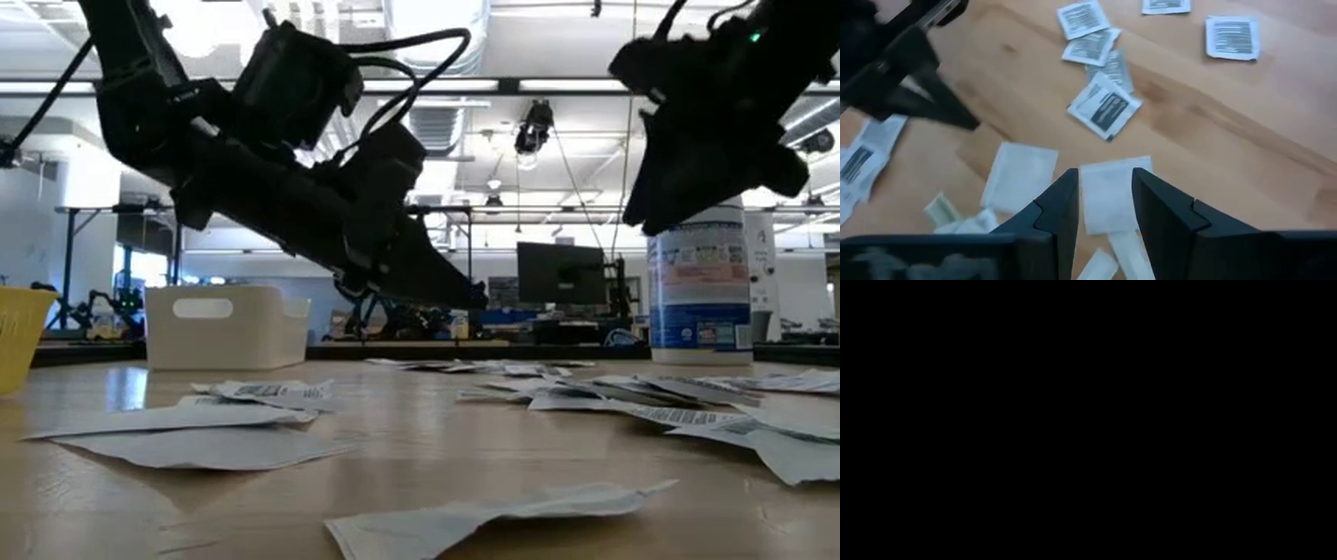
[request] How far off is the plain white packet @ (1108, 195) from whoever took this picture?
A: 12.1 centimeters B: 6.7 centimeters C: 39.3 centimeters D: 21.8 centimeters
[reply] D
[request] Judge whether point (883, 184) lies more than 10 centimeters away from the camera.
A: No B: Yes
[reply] B
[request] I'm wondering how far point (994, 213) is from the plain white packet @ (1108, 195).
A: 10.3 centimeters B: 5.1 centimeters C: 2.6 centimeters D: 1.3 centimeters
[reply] A
